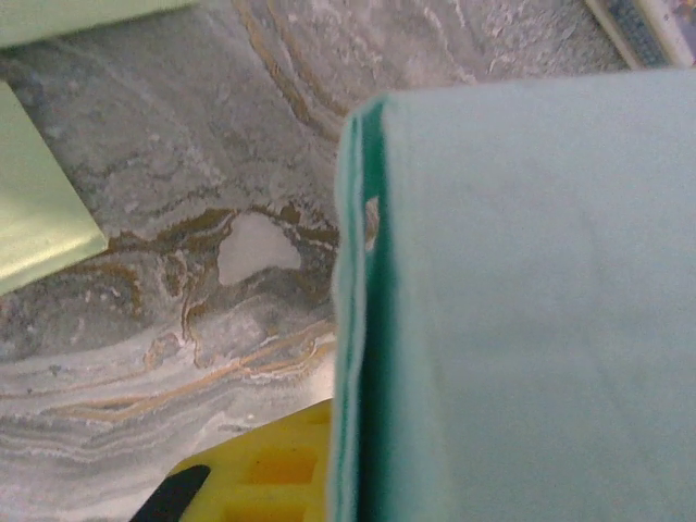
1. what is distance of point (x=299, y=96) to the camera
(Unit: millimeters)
It's about 99mm away.
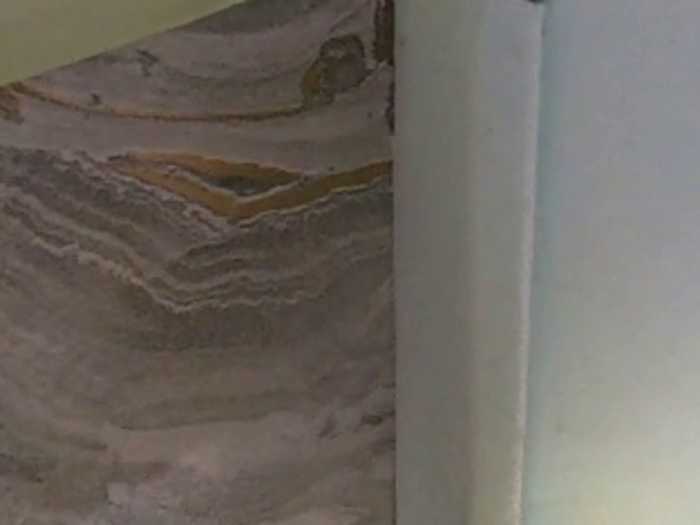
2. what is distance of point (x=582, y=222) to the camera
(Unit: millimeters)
It's about 81mm away.
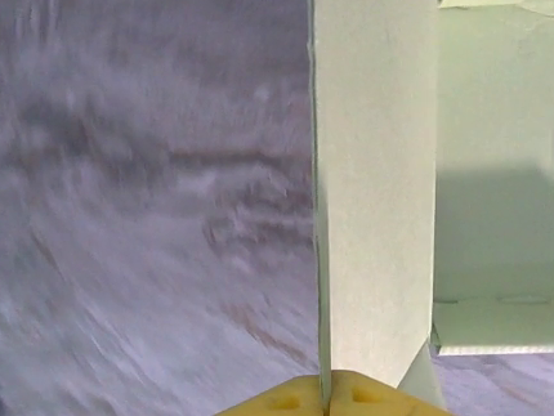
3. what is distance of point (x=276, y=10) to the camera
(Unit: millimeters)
It's about 307mm away.
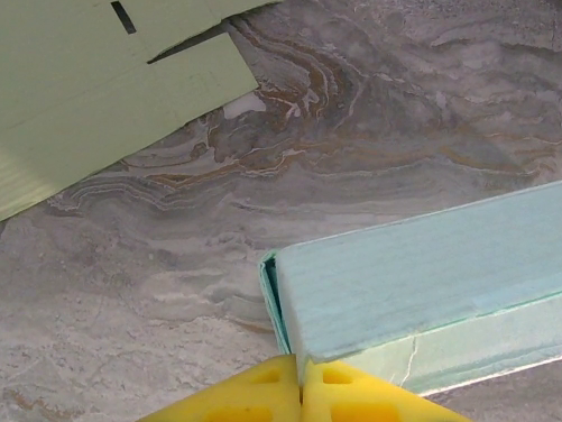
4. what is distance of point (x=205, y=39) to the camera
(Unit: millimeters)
It's about 235mm away.
